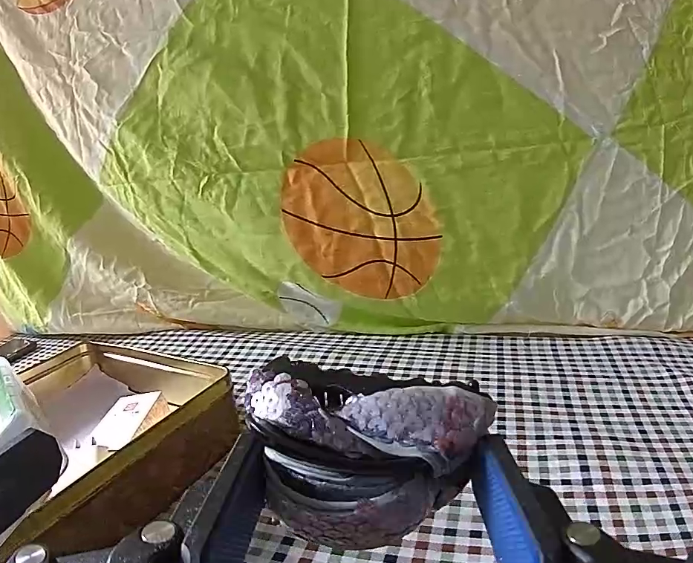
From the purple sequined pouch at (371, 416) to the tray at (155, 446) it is 180 millimeters.
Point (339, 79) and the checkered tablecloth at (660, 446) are 405 millimeters apart.
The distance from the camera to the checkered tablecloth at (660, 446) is 244 millimeters.
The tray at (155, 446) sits 233 millimeters from the camera.
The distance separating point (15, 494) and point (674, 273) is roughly 522 millimeters.
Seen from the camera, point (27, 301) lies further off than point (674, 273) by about 137 millimeters.
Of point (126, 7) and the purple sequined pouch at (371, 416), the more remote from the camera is point (126, 7).
